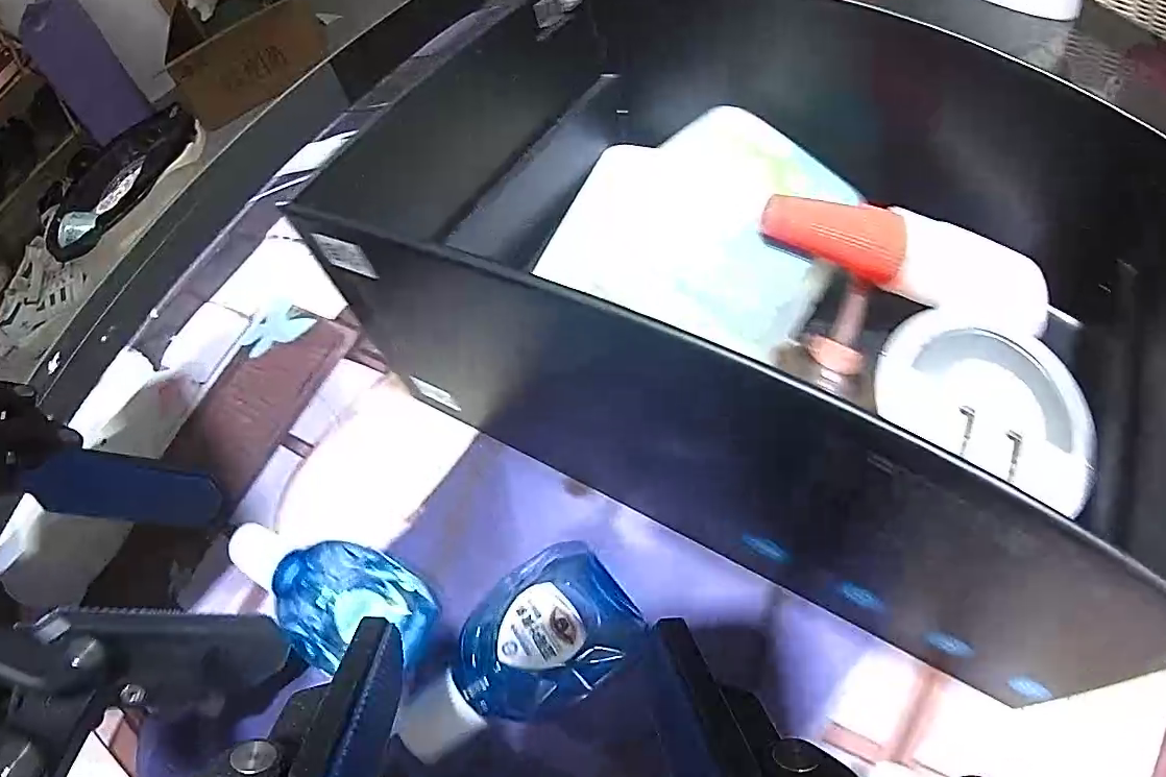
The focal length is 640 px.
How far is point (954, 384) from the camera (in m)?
0.119
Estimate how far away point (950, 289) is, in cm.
12.5
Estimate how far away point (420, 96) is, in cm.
12.5
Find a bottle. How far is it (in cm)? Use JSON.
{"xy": [558, 628], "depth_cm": 12.5}
